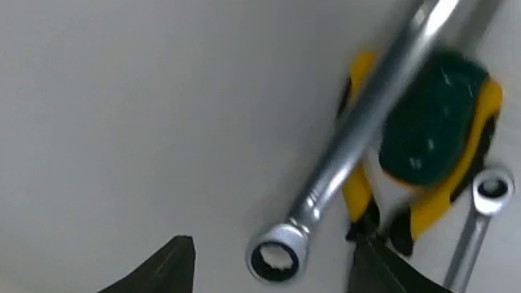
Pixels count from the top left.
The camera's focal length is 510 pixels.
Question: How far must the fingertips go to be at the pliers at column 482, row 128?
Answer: 11.9 centimeters.

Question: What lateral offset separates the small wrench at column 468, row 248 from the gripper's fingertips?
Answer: 9.5 centimeters to the right.

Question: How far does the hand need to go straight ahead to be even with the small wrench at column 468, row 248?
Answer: 5.4 centimeters.

